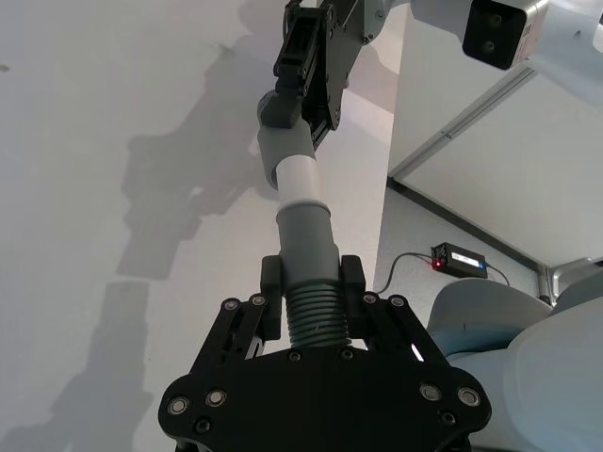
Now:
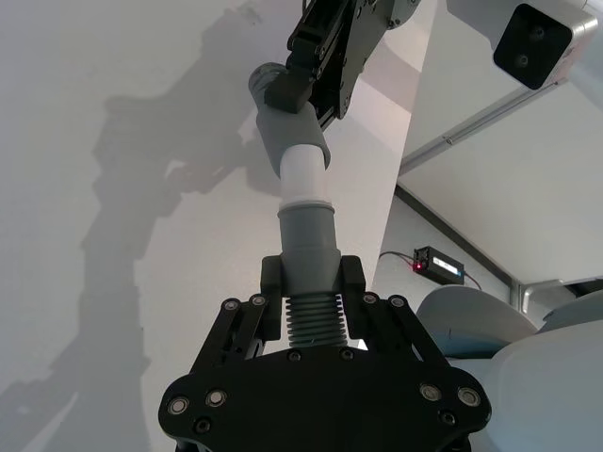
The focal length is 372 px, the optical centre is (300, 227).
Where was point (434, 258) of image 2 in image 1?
[453, 253]
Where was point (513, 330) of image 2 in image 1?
[529, 316]
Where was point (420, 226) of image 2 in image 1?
[434, 223]
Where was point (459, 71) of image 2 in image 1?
[447, 65]
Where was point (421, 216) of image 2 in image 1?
[433, 213]
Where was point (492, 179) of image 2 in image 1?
[499, 166]
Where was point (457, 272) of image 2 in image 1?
[478, 264]
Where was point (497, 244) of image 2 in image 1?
[515, 230]
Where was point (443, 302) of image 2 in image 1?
[457, 296]
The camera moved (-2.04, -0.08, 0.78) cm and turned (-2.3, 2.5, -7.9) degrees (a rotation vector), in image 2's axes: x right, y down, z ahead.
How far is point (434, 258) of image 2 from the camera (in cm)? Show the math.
Same point in image 1: (453, 253)
Lens distortion: small
Corrected for the turn = (453, 253) rotated by (2.3, -2.5, 7.9) degrees = (430, 257)
Disparity in x = 430 - 434 = -4 px, too small to triangulate
Depth ≈ 194.9 cm
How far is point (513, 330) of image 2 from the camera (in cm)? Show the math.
Same point in image 1: (529, 316)
Lens distortion: small
Corrected for the turn = (529, 316) rotated by (2.3, -2.5, 7.9) degrees = (492, 327)
Disparity in x = 492 - 513 = -21 px
Pixels from centre = 492 - 300 = 192 px
Depth = (focal length * move right - pixels from centre * move ahead) / disparity = (372 * (-2.04) - 192 * 0.78) / (-21) = (-758.88 - 149.76) / (-21) = -908.64 / (-21) = 43.3 cm
